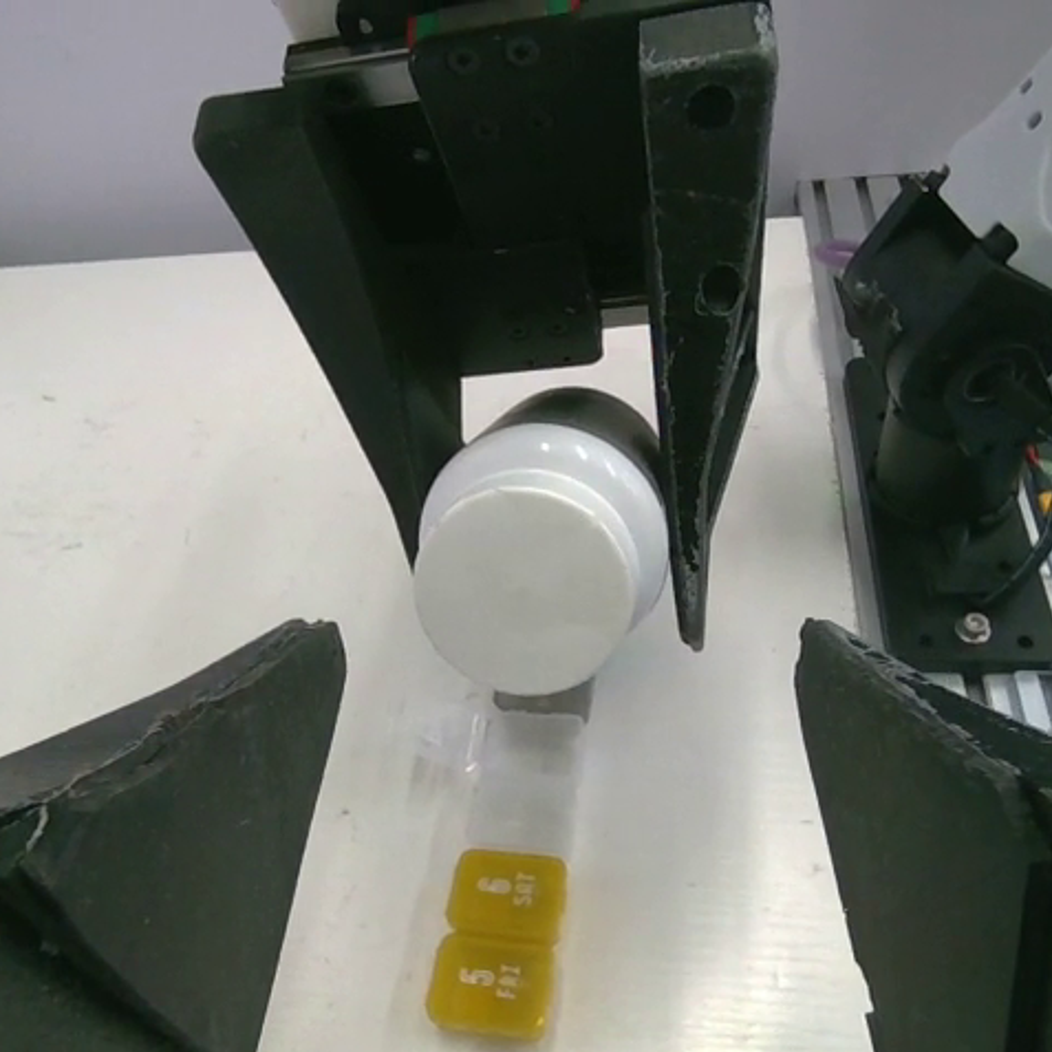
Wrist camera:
camera to the yellow box at pixel (x=490, y=986) distance pls
In m, please. Digits only.
Answer: 0.283
For a two-finger grasp, how wide is the white cap in m? Digits only.
Answer: 0.047
how far apart the yellow box at pixel (x=490, y=986) and the white cap at pixel (x=541, y=563)
In m, please. Digits only.
Answer: 0.199
